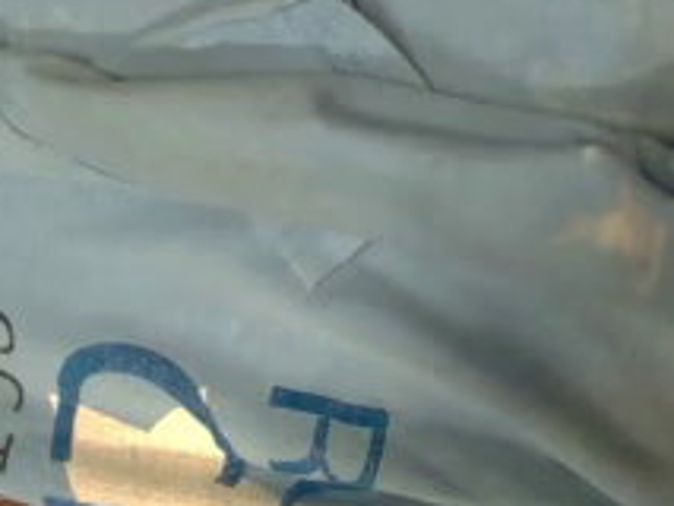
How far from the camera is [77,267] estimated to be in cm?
28.0

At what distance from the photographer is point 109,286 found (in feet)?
0.911

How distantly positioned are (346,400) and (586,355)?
0.060 metres

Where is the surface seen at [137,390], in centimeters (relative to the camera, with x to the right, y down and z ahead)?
(-5.4, 3.7, 28.2)

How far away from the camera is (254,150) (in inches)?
9.59

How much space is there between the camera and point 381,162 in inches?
9.32

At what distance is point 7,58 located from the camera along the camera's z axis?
260mm

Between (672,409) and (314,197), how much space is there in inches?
3.78

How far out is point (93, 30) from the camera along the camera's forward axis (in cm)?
25.7

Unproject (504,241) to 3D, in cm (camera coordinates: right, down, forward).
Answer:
(3.9, -0.3, 24.2)

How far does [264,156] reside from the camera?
244 millimetres

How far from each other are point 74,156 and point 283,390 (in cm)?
8.1

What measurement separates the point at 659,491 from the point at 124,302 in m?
0.143

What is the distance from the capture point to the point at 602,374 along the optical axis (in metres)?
0.242

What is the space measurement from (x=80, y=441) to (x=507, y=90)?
6.00 inches

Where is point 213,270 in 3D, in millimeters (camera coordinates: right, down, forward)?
(-32, 4, 267)

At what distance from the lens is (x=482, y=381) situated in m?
0.250

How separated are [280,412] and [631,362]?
89mm
